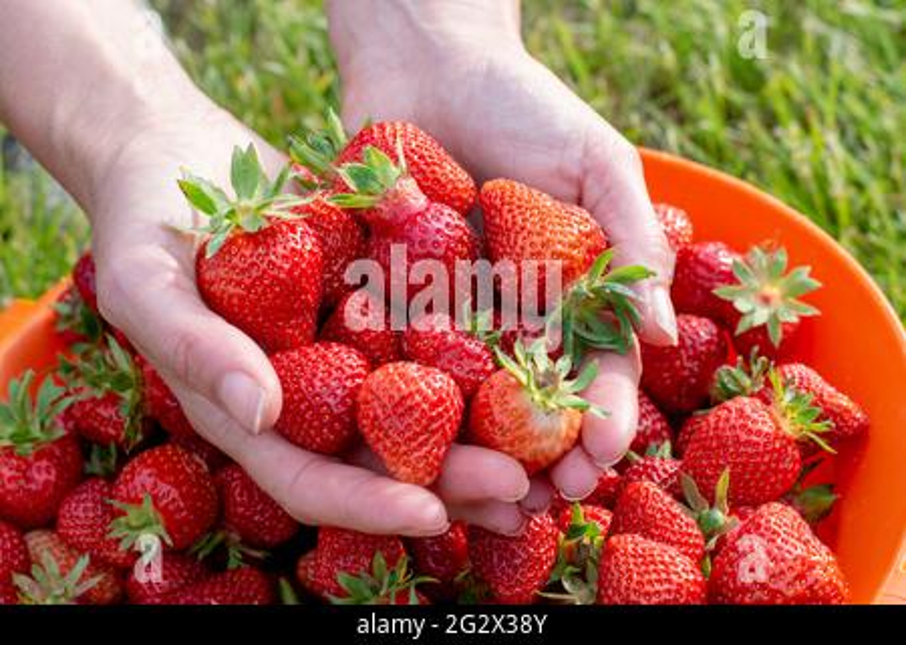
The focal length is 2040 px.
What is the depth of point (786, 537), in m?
0.518
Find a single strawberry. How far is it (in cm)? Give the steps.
Pixel: (258, 256)
Edges: (234, 150), (290, 347)
Size in pixels = √((290 − 234)² + (347 − 150)²) = 205 px
True size ≈ 5.1 cm
Distance from the camera = focal length × true size ÷ size in pixels = 2040 × 5.1 ÷ 205 = 50.8 cm
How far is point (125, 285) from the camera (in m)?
0.506
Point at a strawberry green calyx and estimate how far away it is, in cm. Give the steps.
Pixel: (244, 204)
Edges: (198, 210), (284, 184)
Size in pixels = √((284 − 198)² + (210 − 184)²) = 90 px
True size ≈ 2.2 cm
Distance from the camera = focal length × true size ÷ size in pixels = 2040 × 2.2 ÷ 90 = 49.9 cm
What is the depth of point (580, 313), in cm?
52.4
